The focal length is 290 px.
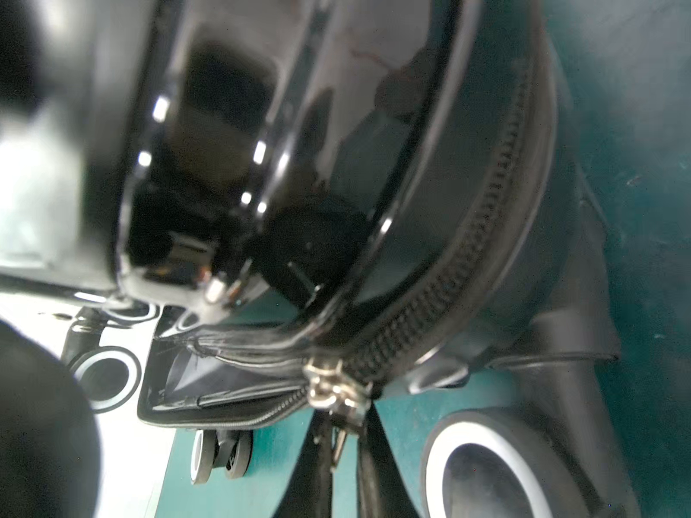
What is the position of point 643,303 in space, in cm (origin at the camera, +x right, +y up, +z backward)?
(10.8, -1.5, -11.1)

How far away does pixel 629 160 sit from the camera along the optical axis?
12.7 cm

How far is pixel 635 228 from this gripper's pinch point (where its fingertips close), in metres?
0.13

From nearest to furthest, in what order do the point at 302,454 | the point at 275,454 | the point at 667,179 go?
the point at 302,454, the point at 667,179, the point at 275,454

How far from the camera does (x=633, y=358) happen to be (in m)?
0.11

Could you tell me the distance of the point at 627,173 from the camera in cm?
12.6

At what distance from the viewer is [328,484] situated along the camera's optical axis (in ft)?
0.21

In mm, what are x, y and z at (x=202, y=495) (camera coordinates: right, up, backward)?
(-190, -293, -377)

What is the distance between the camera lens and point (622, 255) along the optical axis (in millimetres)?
119

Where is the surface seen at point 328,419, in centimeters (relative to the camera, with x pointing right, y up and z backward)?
(-0.5, -4.5, -8.7)

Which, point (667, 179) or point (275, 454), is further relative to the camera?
point (275, 454)

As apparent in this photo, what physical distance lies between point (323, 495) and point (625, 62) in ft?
0.66

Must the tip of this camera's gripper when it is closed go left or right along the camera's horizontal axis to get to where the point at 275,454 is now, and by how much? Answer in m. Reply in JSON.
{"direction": "left", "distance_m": 0.064}

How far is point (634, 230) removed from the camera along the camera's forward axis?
11.9 cm

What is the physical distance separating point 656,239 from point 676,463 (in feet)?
0.23

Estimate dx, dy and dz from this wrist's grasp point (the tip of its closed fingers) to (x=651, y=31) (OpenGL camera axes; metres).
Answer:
(0.140, 0.144, -0.040)

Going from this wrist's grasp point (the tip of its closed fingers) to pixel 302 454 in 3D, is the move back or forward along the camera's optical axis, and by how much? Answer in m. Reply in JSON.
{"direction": "back", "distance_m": 0.022}

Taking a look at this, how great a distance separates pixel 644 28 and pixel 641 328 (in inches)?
5.01

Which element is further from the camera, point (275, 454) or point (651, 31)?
point (275, 454)

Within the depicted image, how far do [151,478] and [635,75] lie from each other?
2.824 feet

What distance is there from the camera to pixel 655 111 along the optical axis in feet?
0.41

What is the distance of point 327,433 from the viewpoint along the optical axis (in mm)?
81

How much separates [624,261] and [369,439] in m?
0.12

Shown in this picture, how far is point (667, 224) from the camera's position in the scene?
0.11 m

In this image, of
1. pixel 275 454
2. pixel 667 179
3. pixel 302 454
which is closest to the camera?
pixel 302 454

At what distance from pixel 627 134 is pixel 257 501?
0.37 m
